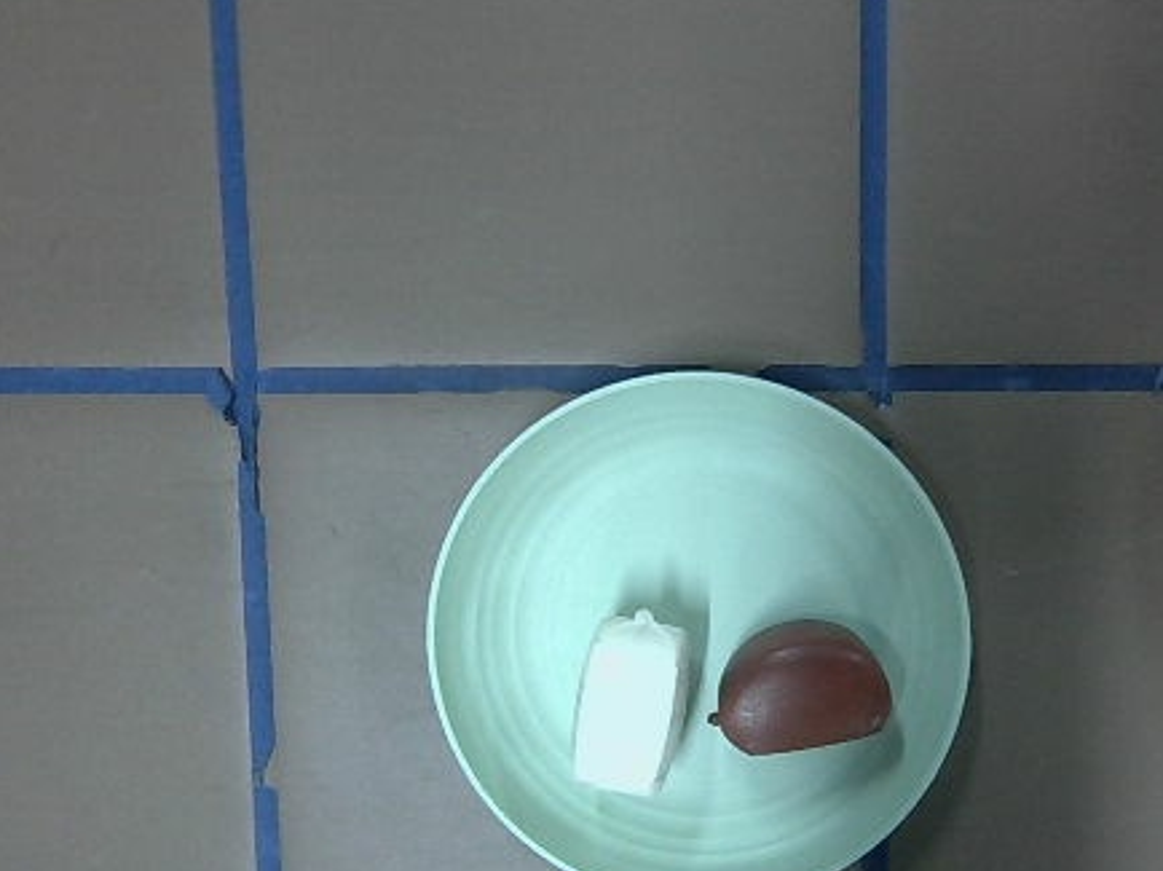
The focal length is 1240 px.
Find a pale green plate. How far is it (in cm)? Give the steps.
Pixel: (714, 499)
Endpoints: (430, 639), (968, 639)
Size in the image = 968 - 430 = 538 px
Physical size ≈ 20.0 cm
Distance from the camera = focal length × physical size / size in the image = 1240 × 20.0 / 538 = 46.1 cm
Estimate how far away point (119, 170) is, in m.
0.472
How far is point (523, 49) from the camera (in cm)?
46.3
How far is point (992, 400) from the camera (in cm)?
47.3
